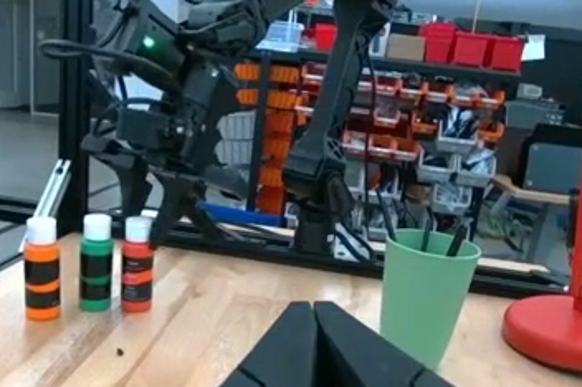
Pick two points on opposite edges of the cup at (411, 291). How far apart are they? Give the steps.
Physical size: about 7.4 cm
Endpoints: (382, 281), (460, 308)
Size in pixels = sqrt((460 - 382)^2 + (308 - 281)^2) = 83 px
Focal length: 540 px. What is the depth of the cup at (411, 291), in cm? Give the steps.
Distance = focal length * physical size / size in pixels = 540 * 7.4 / 83 = 48.1 cm
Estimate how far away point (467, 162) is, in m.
2.150
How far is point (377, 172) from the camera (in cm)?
236.8
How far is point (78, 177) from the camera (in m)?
0.785
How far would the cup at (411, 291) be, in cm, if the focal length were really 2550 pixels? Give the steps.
Distance = focal length * physical size / size in pixels = 2550 * 7.4 / 83 = 227.3 cm
